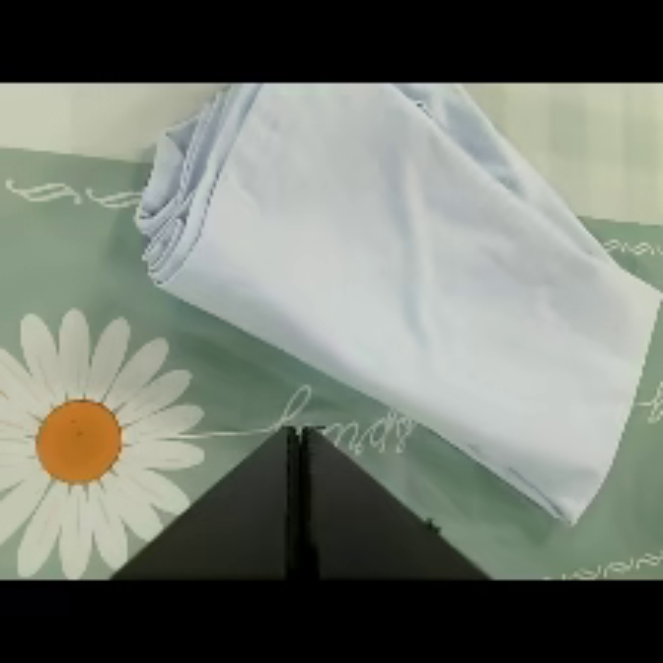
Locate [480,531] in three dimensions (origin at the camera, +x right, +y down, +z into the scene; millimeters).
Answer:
(109, 119, 449)

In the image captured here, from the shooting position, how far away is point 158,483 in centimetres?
34.8

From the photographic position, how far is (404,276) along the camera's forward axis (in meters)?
0.411

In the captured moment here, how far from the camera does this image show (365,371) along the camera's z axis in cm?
38.8

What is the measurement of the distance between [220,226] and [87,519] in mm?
158

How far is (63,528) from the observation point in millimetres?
326

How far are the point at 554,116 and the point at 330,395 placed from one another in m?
0.267

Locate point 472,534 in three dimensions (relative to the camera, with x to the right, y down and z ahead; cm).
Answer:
(10.2, 12.0, 44.5)

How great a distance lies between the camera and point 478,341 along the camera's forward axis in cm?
42.9

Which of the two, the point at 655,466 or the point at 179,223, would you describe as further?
the point at 655,466

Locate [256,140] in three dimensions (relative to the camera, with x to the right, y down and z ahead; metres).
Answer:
(-0.028, -0.109, 0.381)

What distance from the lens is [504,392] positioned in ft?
1.416

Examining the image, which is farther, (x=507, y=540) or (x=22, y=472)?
(x=507, y=540)

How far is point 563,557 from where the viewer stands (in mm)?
484

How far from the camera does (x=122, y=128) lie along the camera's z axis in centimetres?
34.7

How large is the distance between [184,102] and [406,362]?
7.22 inches

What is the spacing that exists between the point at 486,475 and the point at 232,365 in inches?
7.44

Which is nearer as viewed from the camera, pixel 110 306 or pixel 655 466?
pixel 110 306

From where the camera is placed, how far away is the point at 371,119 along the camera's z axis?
419 mm

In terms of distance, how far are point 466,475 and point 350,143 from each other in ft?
0.703

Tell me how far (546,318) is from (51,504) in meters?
0.312
